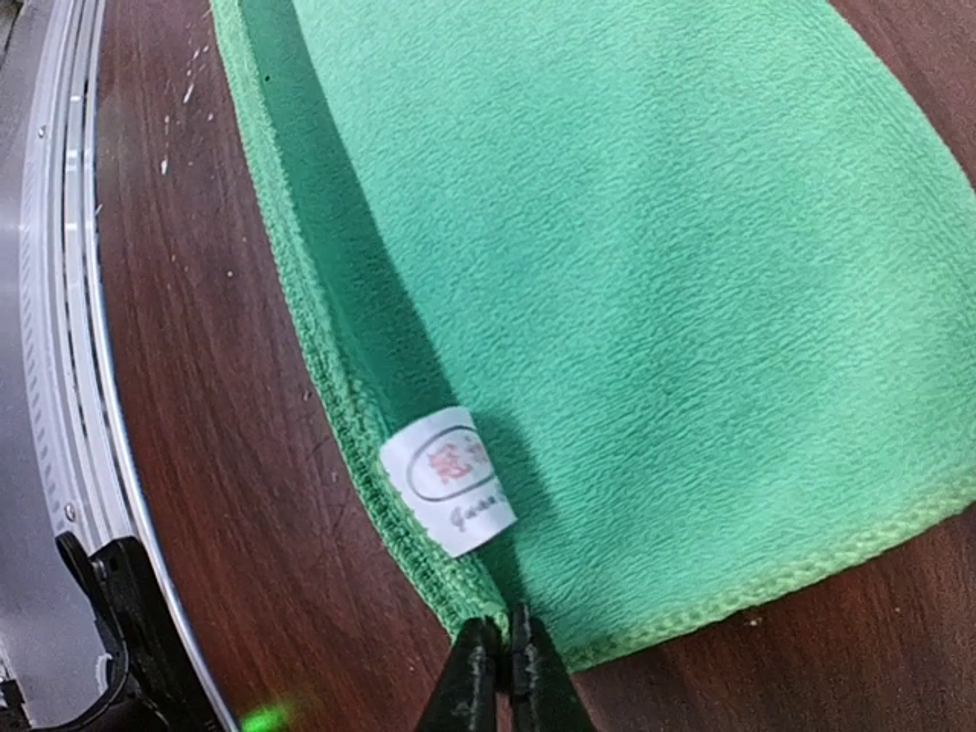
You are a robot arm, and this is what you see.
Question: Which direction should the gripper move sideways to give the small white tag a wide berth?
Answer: right

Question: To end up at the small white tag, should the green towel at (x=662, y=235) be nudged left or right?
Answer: left

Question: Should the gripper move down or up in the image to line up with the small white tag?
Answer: up

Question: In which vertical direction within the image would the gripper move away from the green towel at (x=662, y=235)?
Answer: down

